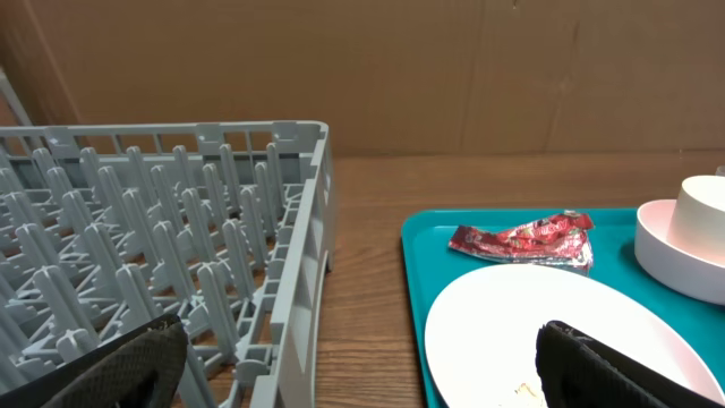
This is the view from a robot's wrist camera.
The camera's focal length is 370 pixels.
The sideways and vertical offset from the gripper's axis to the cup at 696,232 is 27.7 cm right and 8.2 cm down.
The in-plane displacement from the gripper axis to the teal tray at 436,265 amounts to 7.5 cm right and 14.7 cm down.
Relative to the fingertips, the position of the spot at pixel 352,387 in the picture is lower.
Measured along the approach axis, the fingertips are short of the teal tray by 23.7 cm.
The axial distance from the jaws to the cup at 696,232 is 19.1 cm.
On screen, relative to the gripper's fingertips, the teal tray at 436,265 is higher.
